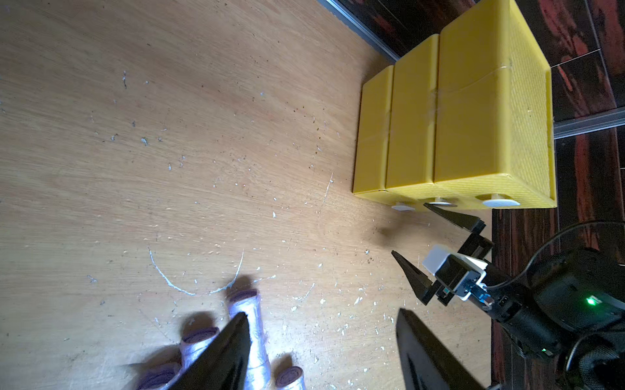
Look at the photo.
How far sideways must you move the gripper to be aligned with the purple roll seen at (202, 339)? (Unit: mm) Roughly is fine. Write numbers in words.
left: forty millimetres
